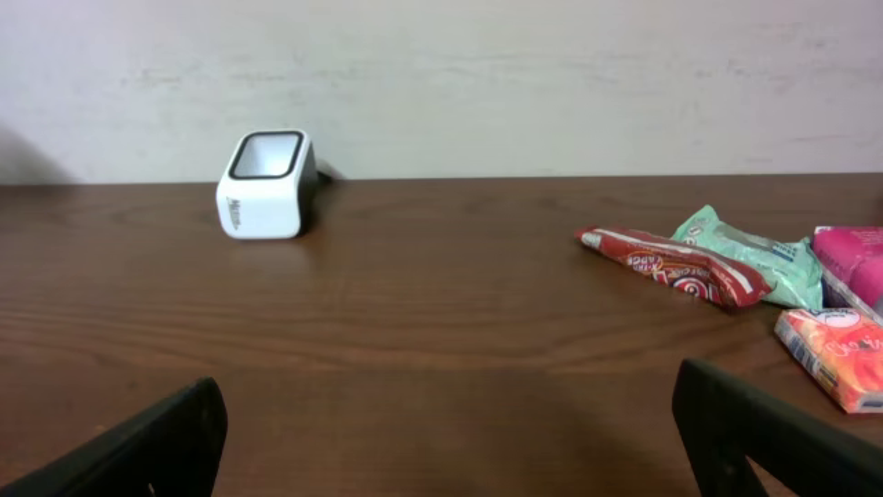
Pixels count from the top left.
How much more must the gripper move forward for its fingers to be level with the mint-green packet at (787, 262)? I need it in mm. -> About 247 mm along the axis.
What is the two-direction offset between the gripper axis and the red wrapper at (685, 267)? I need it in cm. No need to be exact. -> The alignment correction needed for the red wrapper at (685, 267) in gripper coordinates is 21 cm to the right and 10 cm down.
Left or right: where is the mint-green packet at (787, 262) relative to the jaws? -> Right, that's it.
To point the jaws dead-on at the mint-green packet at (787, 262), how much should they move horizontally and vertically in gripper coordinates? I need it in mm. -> The gripper should go 277 mm to the right and 88 mm down.
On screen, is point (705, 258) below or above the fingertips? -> In the image, point (705, 258) is above the fingertips.
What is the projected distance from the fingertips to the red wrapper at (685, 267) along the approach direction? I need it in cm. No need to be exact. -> Still 26 cm.
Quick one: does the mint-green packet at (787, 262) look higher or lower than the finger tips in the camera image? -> The mint-green packet at (787, 262) is higher in the camera image.
